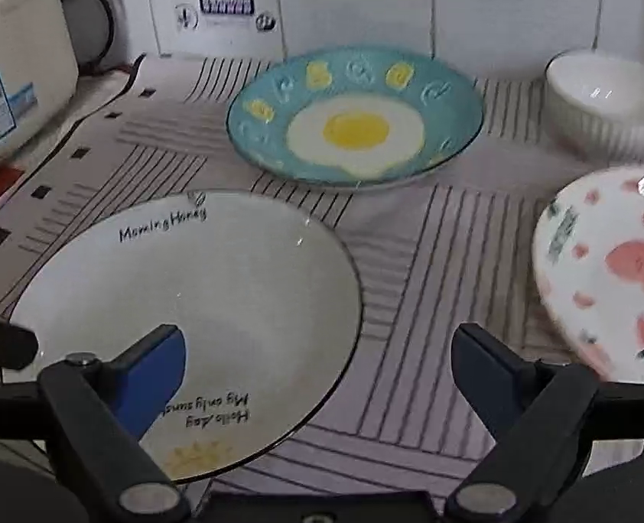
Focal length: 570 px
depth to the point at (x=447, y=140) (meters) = 0.416
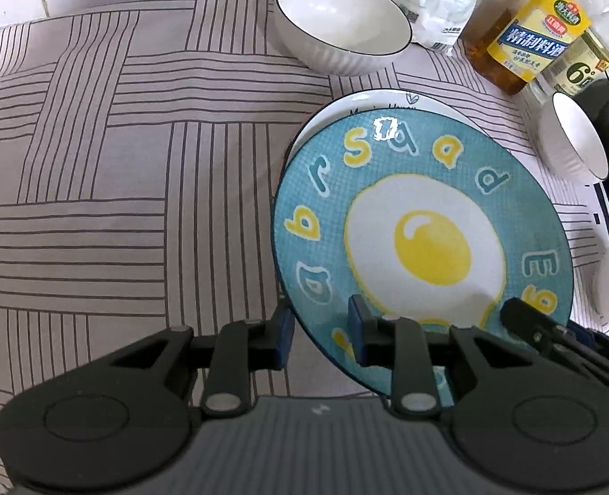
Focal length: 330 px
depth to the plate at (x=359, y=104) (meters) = 0.198
